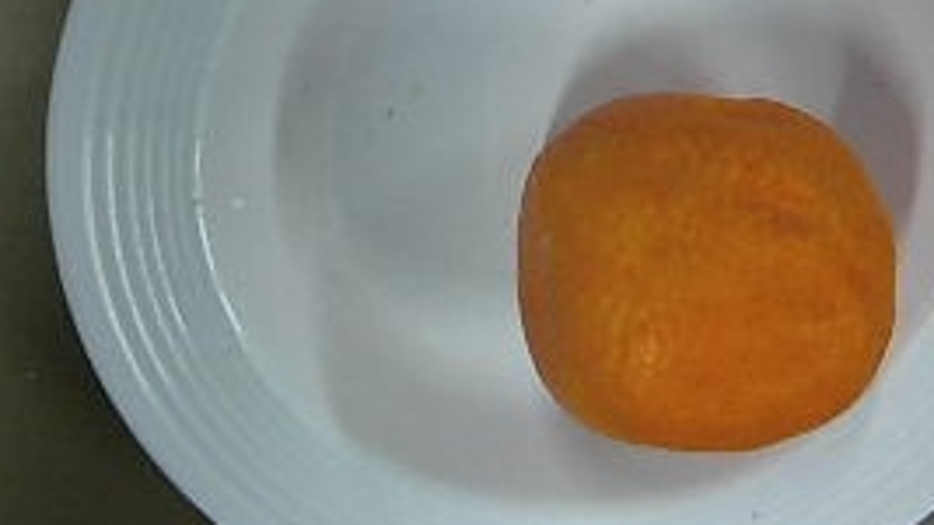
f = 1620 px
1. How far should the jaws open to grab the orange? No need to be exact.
8 centimetres
